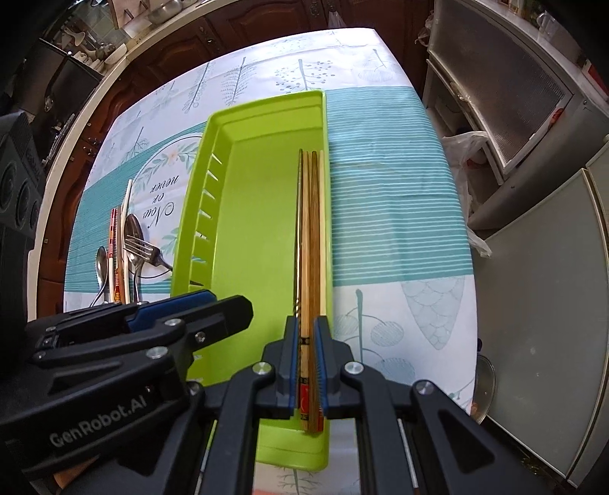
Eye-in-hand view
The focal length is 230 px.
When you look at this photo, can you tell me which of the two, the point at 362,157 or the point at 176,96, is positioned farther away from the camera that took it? point at 176,96
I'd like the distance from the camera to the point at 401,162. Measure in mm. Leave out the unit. 186
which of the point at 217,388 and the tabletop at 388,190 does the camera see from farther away tabletop at 388,190
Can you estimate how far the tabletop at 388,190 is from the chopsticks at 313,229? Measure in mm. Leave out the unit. 74
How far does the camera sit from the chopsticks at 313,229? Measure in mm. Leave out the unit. 175
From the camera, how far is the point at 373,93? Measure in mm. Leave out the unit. 211
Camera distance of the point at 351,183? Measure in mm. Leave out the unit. 191
